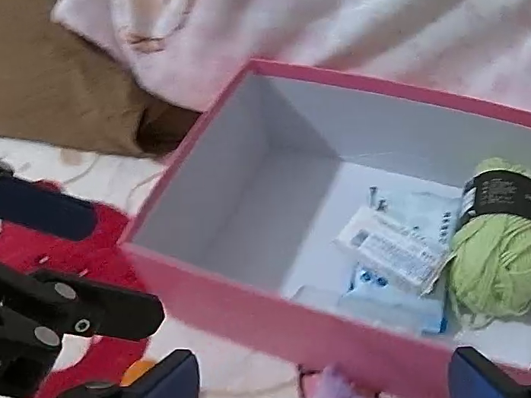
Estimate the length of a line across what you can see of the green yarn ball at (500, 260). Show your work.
Real size: about 12.3 cm
Edge pixels: (484, 326), (523, 170)
Apparent size = sqrt((523 - 484)^2 + (326 - 170)^2) = 161 px
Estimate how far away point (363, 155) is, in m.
0.509
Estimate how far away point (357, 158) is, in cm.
51.5
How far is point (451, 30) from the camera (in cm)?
41.6
